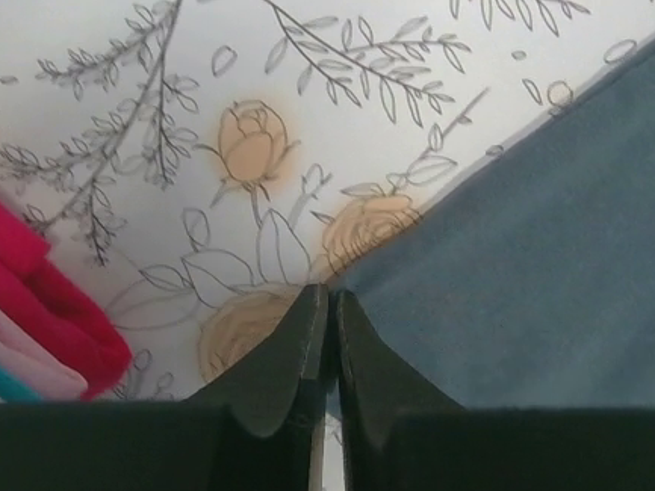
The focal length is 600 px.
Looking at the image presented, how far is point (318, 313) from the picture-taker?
123mm

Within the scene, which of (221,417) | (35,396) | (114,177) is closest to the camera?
(221,417)

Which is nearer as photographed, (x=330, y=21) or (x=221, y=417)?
(x=221, y=417)

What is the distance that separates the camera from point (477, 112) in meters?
0.14

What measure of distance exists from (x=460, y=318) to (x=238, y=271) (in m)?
0.06

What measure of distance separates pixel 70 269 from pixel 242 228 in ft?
0.14

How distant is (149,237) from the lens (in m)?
0.14

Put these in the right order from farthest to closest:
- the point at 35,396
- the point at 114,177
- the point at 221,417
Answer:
the point at 114,177, the point at 35,396, the point at 221,417

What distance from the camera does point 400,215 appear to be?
0.15 meters

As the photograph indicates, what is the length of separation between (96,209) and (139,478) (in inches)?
4.79

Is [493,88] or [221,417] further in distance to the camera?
[493,88]

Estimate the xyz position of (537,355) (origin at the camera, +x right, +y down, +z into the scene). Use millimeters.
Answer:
(56, 29, 158)

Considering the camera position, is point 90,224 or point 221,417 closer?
point 221,417

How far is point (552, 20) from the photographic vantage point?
132 millimetres

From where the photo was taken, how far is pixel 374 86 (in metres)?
0.14

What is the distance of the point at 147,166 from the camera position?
0.458 feet

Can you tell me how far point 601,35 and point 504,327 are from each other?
0.07 meters

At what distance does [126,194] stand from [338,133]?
0.05 m

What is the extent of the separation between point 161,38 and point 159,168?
0.03 metres

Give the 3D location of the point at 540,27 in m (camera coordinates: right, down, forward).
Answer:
(0.049, -0.050, 0.133)

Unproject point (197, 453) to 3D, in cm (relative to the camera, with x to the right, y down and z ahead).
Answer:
(-0.7, 1.1, 3.2)

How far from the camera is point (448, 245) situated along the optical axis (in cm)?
14.9

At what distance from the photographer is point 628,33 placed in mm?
134
